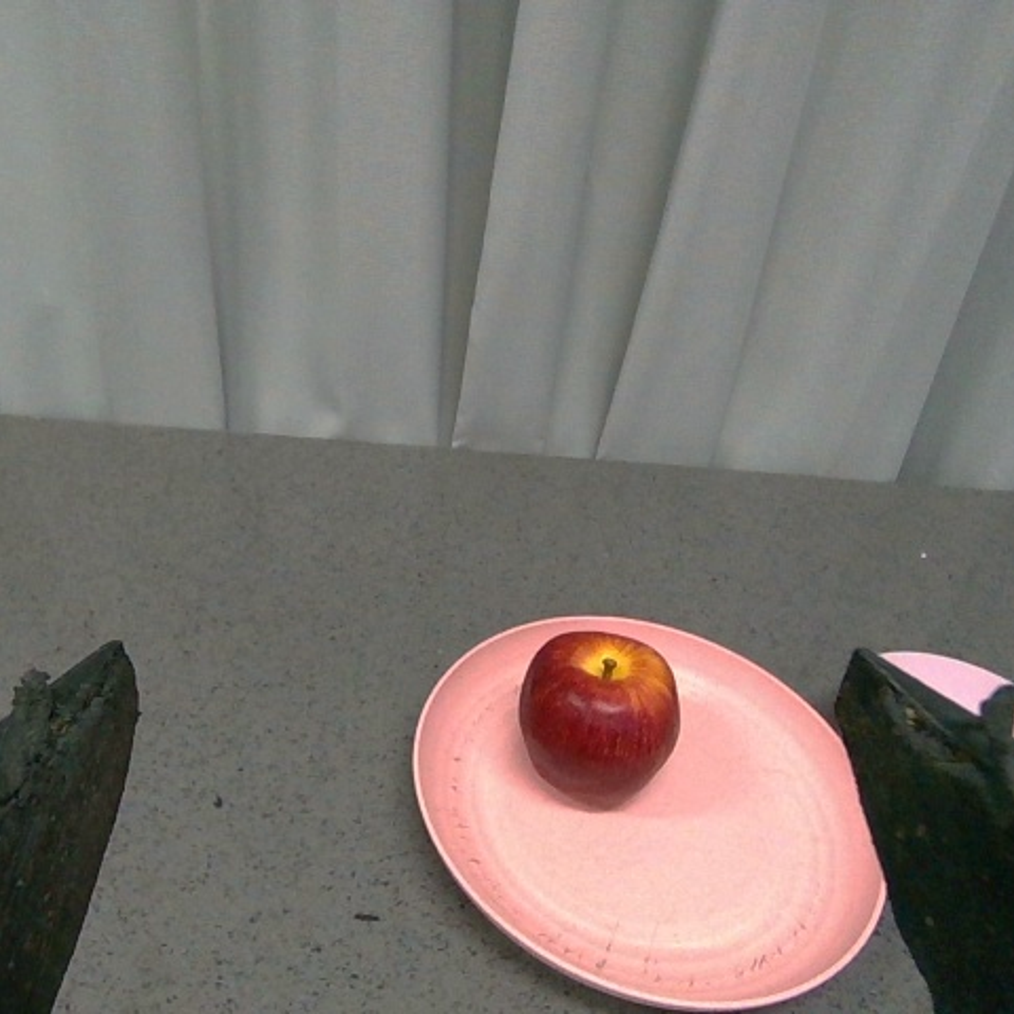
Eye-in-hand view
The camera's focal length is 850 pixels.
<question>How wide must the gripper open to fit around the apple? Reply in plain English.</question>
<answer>Somewhere near 7.5 cm.</answer>
